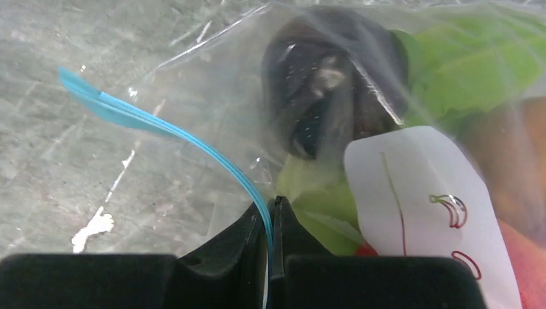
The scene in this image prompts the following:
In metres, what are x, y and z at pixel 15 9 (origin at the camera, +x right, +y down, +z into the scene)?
(-0.147, -0.082, 0.187)

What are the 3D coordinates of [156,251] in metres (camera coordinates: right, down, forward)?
(-0.077, 0.064, 0.211)

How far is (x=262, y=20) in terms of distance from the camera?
0.215 meters

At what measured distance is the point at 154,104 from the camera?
0.674 ft

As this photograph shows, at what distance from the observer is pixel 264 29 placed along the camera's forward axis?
216 mm

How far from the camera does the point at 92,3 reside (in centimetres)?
19.5

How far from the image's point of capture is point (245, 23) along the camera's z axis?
0.701ft

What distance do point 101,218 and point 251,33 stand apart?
0.504ft

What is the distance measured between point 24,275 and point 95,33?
0.663 ft

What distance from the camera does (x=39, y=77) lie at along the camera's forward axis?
0.629 ft

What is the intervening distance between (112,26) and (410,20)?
207 mm

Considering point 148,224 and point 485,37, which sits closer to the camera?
point 148,224

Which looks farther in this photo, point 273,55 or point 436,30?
point 436,30

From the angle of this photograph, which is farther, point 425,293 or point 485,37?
point 485,37

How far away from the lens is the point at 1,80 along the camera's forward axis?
188mm

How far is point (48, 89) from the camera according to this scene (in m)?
0.193

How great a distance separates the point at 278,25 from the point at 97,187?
0.516ft
